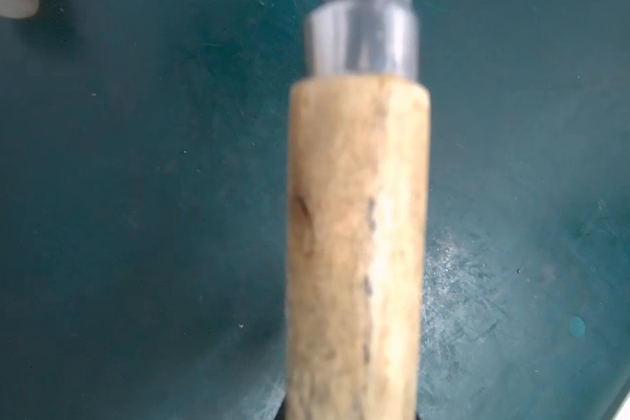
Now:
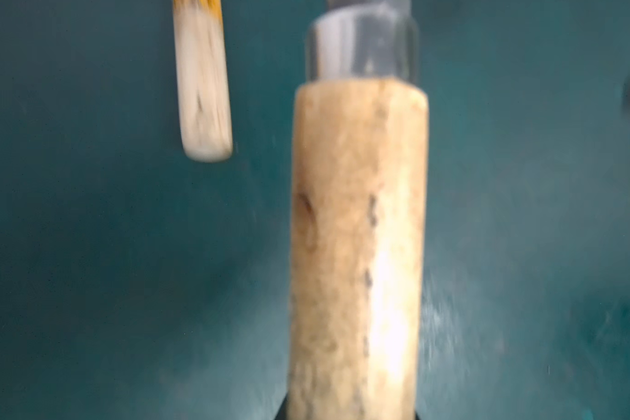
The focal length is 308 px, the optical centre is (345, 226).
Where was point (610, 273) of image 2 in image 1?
[601, 150]
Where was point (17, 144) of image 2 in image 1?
out of view
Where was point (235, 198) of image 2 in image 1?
[66, 73]
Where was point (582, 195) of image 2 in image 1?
[555, 53]
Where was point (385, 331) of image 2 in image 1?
moved
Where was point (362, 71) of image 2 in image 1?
moved
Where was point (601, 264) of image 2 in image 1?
[588, 139]
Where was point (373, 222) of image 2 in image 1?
moved
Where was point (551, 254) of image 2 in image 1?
[515, 129]
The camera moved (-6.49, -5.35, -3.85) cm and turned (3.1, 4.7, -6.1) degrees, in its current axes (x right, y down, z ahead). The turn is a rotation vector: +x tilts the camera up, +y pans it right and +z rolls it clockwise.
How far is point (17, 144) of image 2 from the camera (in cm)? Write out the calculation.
Same point in image 1: out of view, so can't triangulate
Depth ≈ 13.5 cm
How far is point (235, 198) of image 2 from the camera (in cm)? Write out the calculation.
Same point in image 1: (66, 73)
Lens distortion: small, but non-square pixels can throw off triangulation
Depth ≈ 16.4 cm
